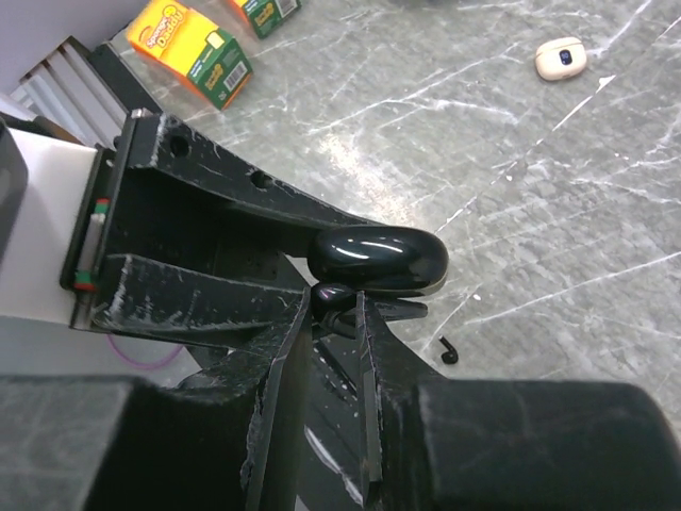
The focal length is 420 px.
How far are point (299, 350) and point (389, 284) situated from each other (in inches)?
2.74

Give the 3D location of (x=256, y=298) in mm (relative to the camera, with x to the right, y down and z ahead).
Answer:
(-33, 17, 153)

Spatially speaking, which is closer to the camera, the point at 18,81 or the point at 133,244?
the point at 133,244

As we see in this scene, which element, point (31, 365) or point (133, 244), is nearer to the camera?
point (133, 244)

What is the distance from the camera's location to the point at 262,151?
1.725 feet

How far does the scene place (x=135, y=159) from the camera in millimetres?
134

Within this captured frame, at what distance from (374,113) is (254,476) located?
50.5cm

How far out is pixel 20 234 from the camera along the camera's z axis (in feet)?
0.400

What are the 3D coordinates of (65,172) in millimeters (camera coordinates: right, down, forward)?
(-91, -26, 133)

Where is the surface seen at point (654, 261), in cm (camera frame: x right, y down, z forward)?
(33.1, 0.9, 44.6)

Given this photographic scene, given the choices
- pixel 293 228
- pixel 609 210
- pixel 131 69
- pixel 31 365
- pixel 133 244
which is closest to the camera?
pixel 133 244

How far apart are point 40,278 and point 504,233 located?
439 millimetres

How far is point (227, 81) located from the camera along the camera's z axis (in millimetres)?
517

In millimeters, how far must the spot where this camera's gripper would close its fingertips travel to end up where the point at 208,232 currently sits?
62

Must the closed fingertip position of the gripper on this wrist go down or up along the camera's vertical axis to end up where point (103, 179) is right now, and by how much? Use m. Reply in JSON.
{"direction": "up", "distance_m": 0.044}

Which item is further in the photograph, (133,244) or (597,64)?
(597,64)

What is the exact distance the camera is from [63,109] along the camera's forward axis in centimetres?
57.2

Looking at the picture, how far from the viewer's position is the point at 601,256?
45.4 cm

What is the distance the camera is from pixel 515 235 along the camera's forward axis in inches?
18.47

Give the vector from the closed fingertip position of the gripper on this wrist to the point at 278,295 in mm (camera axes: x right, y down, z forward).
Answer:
(-21, -3, 9)

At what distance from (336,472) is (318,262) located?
10.2cm

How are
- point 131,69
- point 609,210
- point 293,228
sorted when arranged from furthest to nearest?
point 131,69 → point 609,210 → point 293,228

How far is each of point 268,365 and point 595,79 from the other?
554 mm

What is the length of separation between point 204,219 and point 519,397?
15.4 cm

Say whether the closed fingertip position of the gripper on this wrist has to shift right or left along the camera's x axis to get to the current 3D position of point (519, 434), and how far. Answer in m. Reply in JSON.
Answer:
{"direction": "right", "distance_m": 0.018}

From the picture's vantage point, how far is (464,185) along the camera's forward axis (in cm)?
48.6

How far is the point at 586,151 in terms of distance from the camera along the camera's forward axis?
1.556 feet
